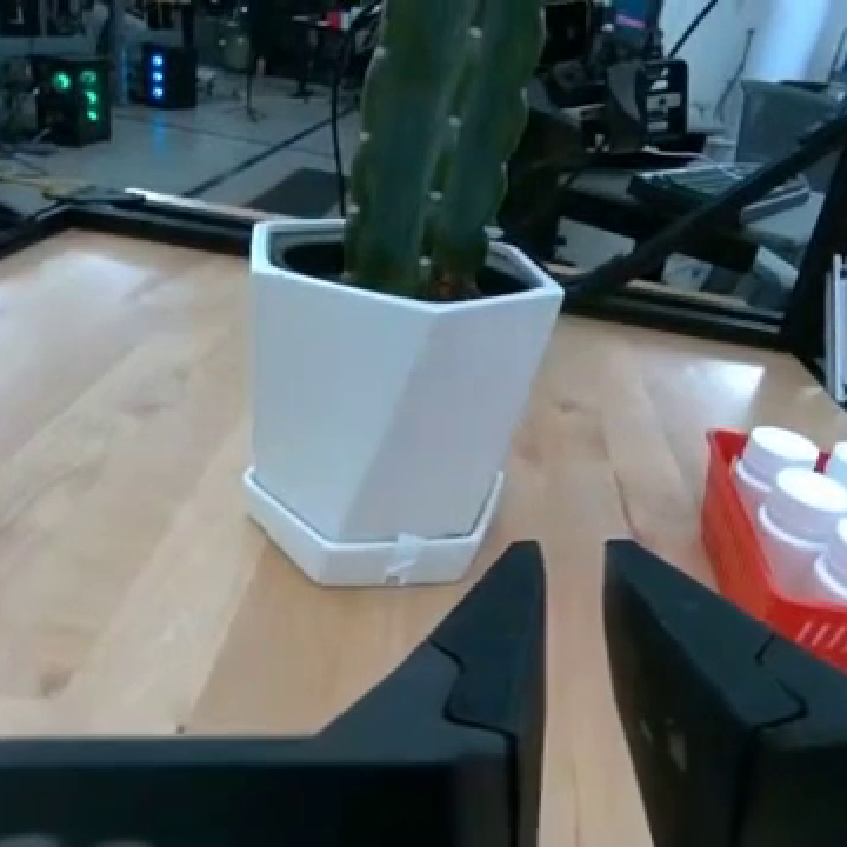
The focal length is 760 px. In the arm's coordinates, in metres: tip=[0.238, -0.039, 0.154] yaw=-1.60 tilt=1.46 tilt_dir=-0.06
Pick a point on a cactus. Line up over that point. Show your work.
Cactus: at (457, 55)
Spot straight below the gripper: below the picture
Offset right in the picture ≈ -0.038 m
Offset up in the picture ≈ 0.225 m
Picture right, in the arm's axes = (cos(yaw), sin(yaw)) = (cos(-1.60), sin(-1.60)) = (-0.029, -1.000)
Picture up, in the arm's axes = (-sin(yaw), cos(yaw)) = (1.000, -0.029)
Move = offset right × picture right + offset up × picture up = -0.038 × (-0.029, -1.000) + 0.225 × (1.000, -0.029) = (0.226, 0.031) m
New position = tip + move = (0.238, -0.039) + (0.226, 0.031) = (0.464, -0.008) m
Distance to move = √(0.226² + 0.031²) = 0.228 m
Already lined up (within 0.02 m)? 0.228 ≥ 0.02, so no
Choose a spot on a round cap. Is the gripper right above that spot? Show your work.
Round cap: at (808, 504)
Spot straight below the gripper: below the picture
Offset right in the picture ≈ 0.153 m
Offset up in the picture ≈ 0.208 m
Picture right, in the arm's axes = (cos(yaw), sin(yaw)) = (cos(-1.60), sin(-1.60)) = (-0.029, -1.000)
Picture up, in the arm's axes = (-sin(yaw), cos(yaw)) = (1.000, -0.029)
Move = offset right × picture right + offset up × picture up = 0.153 × (-0.029, -1.000) + 0.208 × (1.000, -0.029) = (0.204, -0.159) m
New position = tip + move = (0.238, -0.039) + (0.204, -0.159) = (0.442, -0.198) m
Distance to move = √(0.204² + (-0.159)²) = 0.259 m
Lined up (within 0.02 m)? 0.259 ≥ 0.02, so no
